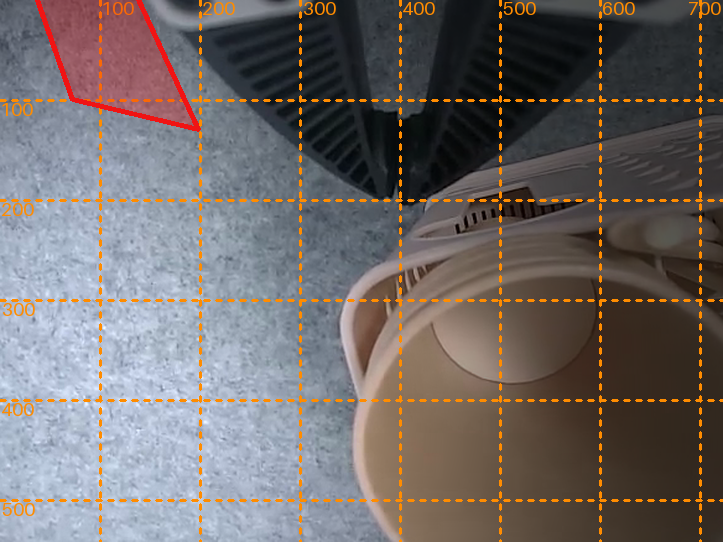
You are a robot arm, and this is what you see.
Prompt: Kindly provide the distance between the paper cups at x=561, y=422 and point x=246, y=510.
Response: 10.3 inches.

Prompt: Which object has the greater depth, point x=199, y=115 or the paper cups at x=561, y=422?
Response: Point x=199, y=115.

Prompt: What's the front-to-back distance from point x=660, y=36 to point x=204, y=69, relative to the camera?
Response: 1.8 inches.

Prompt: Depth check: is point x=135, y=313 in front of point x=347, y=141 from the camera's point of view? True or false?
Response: False.

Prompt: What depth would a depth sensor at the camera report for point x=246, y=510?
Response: 14.1 inches.

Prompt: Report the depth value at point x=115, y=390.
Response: 14.0 inches.

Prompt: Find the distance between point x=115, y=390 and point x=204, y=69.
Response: 8.0 inches.

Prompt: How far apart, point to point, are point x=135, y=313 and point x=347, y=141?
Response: 10.3 inches.

